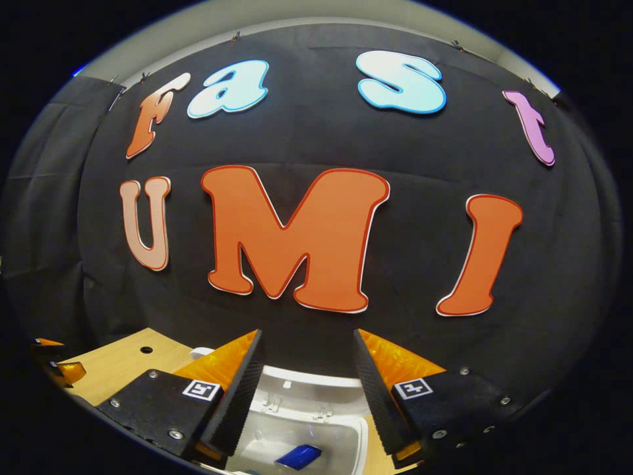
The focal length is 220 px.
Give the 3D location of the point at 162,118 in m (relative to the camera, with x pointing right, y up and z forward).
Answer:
(-0.396, 0.362, 0.354)

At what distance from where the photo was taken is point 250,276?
1.283 ft

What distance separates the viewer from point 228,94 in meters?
0.32

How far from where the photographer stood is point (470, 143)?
266mm

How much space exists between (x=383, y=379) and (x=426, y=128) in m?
0.39

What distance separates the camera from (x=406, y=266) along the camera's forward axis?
33.8 cm

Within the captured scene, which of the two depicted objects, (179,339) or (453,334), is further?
(179,339)

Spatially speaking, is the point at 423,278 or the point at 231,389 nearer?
the point at 231,389

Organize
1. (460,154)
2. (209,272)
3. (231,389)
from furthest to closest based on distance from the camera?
(209,272) → (460,154) → (231,389)

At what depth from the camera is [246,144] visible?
1.103 feet

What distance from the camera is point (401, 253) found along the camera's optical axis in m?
0.33

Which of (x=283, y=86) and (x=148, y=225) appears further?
(x=148, y=225)

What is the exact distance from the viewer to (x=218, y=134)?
340mm

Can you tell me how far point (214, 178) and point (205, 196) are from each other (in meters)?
0.05

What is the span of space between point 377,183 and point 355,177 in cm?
3.7

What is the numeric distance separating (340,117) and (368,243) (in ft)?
0.81

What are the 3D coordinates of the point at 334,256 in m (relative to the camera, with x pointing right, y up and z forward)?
(0.031, -0.036, 0.351)

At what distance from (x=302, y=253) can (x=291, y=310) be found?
0.465ft

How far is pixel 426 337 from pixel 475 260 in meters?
0.21

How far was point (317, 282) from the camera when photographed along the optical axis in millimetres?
368

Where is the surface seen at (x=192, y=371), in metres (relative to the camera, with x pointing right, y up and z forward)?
(-0.063, -0.079, 0.074)

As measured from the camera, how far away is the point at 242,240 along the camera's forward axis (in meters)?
0.37

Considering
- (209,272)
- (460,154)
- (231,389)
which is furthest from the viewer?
(209,272)
